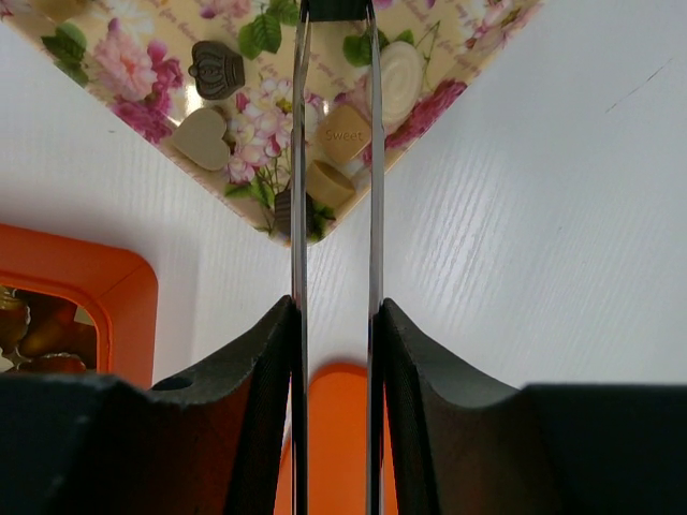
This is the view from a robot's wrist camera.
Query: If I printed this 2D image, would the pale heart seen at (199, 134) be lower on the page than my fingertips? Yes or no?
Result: no
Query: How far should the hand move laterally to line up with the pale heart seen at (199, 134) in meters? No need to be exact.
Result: left 0.07
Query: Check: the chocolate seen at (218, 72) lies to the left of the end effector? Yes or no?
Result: yes
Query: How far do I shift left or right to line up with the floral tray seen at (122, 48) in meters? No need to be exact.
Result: left 0.11
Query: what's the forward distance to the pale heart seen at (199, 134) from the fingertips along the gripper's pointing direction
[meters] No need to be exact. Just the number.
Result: 0.10
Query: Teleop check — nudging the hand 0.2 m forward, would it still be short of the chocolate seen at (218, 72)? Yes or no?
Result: no
